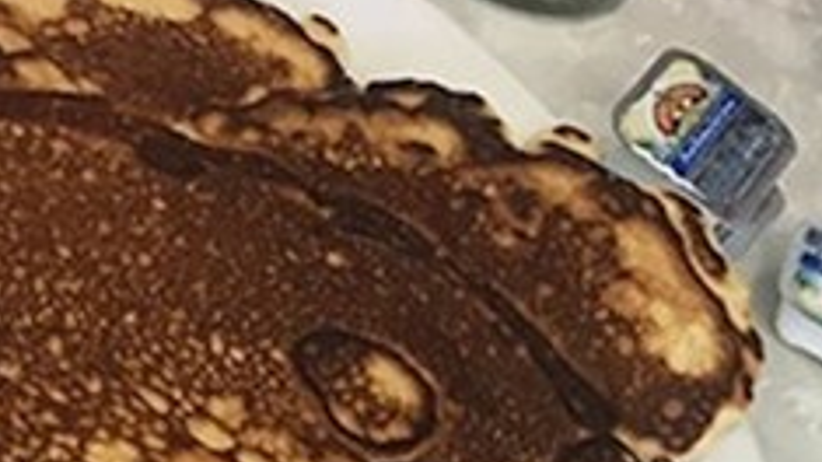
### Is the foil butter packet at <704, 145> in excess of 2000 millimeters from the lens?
no

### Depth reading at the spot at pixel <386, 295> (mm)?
730 millimeters

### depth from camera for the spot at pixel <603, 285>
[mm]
752 millimeters

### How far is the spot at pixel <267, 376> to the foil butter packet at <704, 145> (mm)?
142 millimeters

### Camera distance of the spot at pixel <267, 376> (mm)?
712 millimeters

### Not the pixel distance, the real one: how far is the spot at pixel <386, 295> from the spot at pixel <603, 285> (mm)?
48 millimeters

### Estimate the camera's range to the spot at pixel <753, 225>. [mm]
821 millimeters

